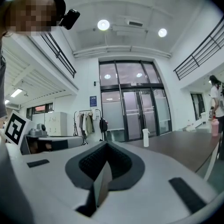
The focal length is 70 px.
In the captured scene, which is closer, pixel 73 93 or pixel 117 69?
pixel 73 93

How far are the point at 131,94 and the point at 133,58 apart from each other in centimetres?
216.2

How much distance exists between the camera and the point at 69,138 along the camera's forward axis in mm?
122

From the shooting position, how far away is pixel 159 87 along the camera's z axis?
2.88 meters

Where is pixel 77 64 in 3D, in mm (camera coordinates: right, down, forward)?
(-1795, -2516, 2762)

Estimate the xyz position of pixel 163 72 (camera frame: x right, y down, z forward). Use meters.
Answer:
(2.689, -1.990, 2.666)

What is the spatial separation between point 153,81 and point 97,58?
10.336 ft

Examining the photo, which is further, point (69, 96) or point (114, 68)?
point (114, 68)

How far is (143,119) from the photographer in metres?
2.78

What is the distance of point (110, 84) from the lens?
2.96m

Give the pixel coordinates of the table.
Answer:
(184, 142)

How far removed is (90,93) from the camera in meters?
2.58

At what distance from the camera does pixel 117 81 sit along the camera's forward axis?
9.736 feet

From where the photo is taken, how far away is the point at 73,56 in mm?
2451

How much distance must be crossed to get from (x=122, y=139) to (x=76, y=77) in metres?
3.54

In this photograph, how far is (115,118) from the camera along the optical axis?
2796mm

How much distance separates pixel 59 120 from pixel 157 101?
4.33 metres
